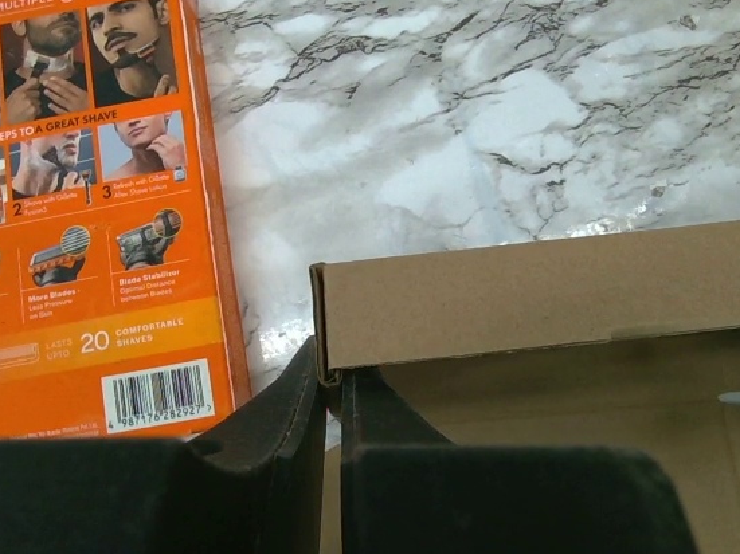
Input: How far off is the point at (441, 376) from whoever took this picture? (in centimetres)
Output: Roughly 18 centimetres
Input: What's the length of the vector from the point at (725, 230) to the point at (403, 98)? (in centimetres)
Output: Roughly 13 centimetres
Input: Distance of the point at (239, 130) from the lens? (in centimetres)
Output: Roughly 20 centimetres
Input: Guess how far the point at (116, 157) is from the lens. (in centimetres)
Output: Roughly 18 centimetres
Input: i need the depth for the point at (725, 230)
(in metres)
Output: Roughly 0.11 metres
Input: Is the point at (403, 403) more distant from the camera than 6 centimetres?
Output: Yes
